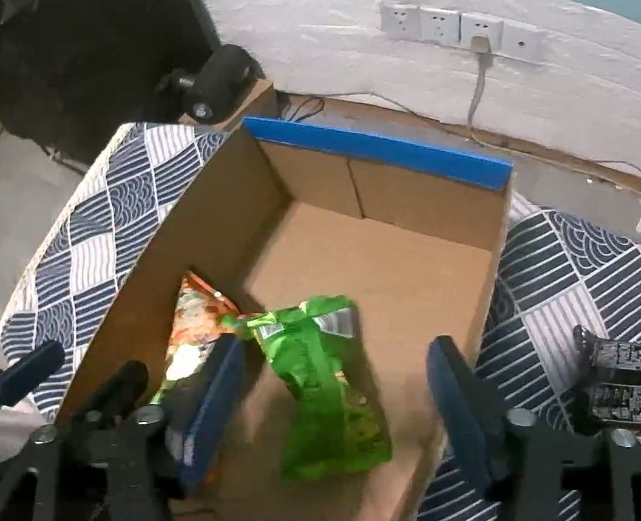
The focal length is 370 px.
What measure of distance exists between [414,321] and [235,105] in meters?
0.83

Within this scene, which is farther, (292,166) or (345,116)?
(345,116)

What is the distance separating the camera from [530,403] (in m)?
0.24

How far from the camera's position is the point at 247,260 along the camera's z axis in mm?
361

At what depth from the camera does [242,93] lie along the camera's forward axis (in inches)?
36.80

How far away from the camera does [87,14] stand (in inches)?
22.58

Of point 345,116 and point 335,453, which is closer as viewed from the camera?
point 335,453

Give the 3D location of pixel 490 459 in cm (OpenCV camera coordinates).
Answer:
(3.7, 4.4, 6.7)

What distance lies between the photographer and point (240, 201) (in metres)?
0.33

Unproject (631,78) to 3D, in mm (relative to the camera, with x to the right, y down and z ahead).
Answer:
(607, -354, 477)

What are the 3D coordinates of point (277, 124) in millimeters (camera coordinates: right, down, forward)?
(-36, -112, 293)

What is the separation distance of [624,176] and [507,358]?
0.77m

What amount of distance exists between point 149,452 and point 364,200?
289 mm

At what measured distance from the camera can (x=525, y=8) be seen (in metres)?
0.50

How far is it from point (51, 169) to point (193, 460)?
5.529ft

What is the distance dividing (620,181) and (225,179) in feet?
2.97

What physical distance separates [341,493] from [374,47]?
0.85m

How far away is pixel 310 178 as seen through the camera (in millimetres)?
339

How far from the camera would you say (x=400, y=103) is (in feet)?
2.88

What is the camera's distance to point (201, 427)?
0.264 feet

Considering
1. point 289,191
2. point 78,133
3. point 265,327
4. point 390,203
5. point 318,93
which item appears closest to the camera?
point 265,327

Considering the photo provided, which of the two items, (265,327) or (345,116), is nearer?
(265,327)

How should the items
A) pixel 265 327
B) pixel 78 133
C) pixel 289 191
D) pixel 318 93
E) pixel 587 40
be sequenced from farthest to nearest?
pixel 318 93
pixel 78 133
pixel 587 40
pixel 289 191
pixel 265 327
